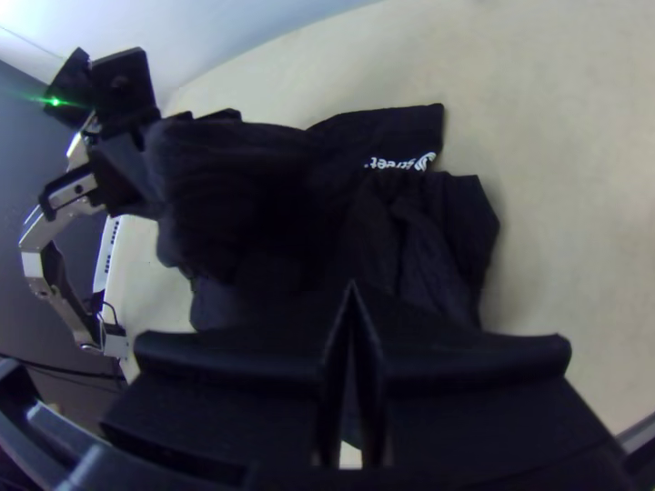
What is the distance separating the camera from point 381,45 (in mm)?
280

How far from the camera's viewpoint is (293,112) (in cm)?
34.6

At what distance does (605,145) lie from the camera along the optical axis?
13.4 centimetres

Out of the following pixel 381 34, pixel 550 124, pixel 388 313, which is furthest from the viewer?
pixel 381 34

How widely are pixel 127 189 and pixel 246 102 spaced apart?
335mm

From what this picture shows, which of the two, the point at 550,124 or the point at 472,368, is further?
the point at 550,124

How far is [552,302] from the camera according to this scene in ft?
0.48

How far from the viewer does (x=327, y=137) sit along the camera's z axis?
0.28 m

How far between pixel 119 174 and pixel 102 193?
0.02 meters

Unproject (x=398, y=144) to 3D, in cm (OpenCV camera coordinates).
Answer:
(5.5, -7.9, 23.1)

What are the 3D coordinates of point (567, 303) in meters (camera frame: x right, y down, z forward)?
(0.138, 0.039, 0.142)

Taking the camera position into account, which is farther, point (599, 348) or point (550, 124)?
point (550, 124)

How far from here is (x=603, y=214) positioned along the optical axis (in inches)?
5.24

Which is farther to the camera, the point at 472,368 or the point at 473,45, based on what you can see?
the point at 473,45

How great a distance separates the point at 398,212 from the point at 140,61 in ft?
0.67

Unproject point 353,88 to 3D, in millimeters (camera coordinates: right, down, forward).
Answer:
(25, -160, 290)

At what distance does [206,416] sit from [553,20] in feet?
1.05

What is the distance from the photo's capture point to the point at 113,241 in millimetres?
1091

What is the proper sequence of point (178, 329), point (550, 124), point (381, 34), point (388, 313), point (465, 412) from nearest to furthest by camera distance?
1. point (465, 412)
2. point (388, 313)
3. point (550, 124)
4. point (381, 34)
5. point (178, 329)

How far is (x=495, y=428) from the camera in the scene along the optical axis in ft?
0.11

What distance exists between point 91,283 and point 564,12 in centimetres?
164.0

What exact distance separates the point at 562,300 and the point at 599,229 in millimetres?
49

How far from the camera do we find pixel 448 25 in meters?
0.23
